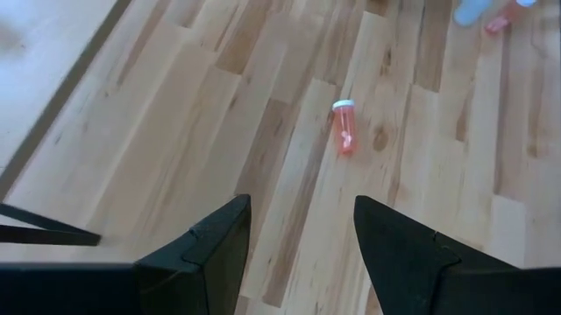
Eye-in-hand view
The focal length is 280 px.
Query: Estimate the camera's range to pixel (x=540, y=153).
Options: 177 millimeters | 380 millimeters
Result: 380 millimeters
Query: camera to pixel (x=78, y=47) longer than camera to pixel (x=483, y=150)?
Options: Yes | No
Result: No
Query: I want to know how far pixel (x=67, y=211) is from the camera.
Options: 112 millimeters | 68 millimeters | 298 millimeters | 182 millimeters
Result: 298 millimeters
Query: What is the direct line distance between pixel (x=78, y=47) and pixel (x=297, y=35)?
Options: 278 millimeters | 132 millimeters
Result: 278 millimeters
